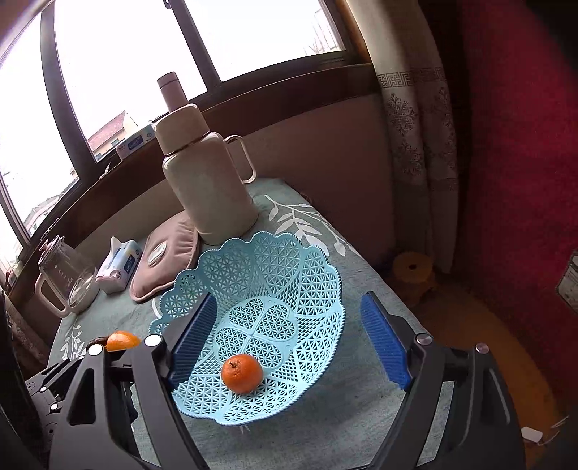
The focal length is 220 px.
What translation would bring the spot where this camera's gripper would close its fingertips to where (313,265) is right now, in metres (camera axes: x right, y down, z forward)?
(0.026, -0.007, 0.101)

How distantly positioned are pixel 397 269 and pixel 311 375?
876 millimetres

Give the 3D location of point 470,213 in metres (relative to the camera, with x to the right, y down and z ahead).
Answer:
(0.722, -0.095, 0.649)

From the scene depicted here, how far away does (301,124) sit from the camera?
60.1 cm

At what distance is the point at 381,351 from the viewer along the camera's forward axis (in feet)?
0.28

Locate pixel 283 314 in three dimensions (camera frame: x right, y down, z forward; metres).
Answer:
(-0.004, 0.086, 0.238)

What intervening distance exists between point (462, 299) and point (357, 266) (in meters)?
0.91

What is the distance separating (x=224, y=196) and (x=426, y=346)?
0.35 meters

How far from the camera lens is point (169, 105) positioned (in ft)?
1.56

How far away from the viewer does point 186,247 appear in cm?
36.7

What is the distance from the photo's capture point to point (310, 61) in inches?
23.23

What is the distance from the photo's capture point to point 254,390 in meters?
0.17

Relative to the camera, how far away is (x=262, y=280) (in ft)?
0.90

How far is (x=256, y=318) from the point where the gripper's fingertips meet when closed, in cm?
13.2

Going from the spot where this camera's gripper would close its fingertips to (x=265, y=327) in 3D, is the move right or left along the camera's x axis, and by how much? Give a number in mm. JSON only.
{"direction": "left", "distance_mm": 25}

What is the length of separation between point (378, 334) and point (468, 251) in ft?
3.16

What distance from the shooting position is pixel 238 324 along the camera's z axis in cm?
24.4

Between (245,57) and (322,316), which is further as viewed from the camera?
(245,57)

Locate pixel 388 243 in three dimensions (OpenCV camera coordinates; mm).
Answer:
(485, 30, 987)

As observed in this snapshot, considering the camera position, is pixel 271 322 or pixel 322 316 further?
pixel 271 322

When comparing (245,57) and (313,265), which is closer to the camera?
(313,265)

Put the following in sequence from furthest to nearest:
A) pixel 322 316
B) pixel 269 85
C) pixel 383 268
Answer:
pixel 383 268 > pixel 269 85 > pixel 322 316

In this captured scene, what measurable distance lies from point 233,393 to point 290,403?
8.2 cm

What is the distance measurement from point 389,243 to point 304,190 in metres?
0.55

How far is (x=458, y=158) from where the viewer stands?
23.51 inches

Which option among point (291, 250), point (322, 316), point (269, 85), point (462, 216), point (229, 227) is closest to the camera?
point (322, 316)

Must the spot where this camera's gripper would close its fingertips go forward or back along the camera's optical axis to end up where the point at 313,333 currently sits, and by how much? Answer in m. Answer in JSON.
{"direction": "forward", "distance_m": 0.068}
